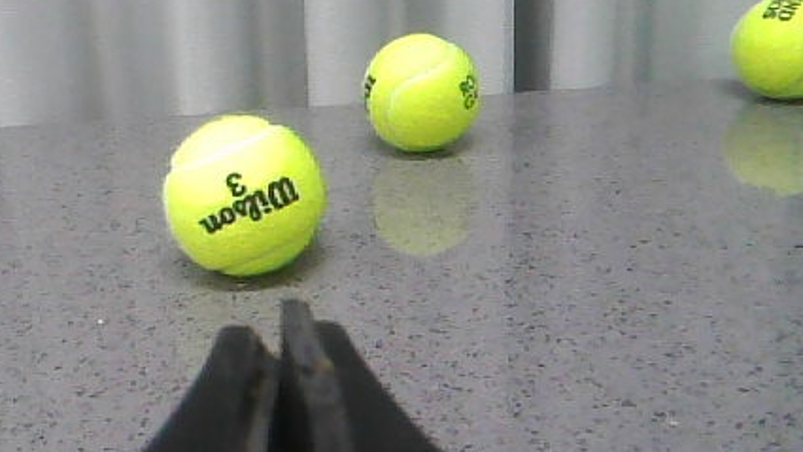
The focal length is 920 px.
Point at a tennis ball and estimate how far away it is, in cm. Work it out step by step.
Pixel: (246, 191)
Edge pixels: (169, 171), (317, 221)
Size in pixels = sqrt((317 - 169)^2 + (221 - 171)^2) = 156 px
True size ≈ 6.4 cm
Depth = focal length * true size / size in pixels = 920 * 6.4 / 156 = 37.7 cm
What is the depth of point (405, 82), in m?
0.52
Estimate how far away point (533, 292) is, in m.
0.36
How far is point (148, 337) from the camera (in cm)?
35.0
